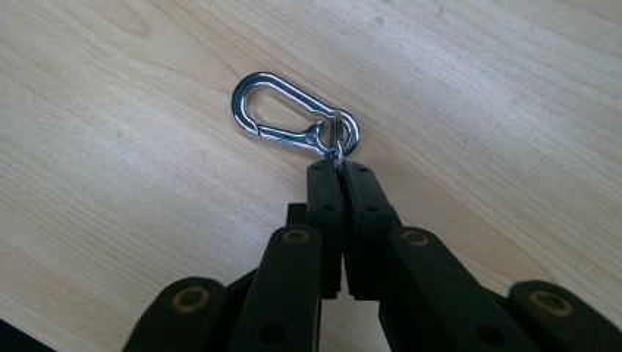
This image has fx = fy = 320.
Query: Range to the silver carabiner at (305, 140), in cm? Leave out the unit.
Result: 11.9
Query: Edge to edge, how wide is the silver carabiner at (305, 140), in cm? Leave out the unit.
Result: 2.0
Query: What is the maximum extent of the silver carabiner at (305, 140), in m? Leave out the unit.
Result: 0.049
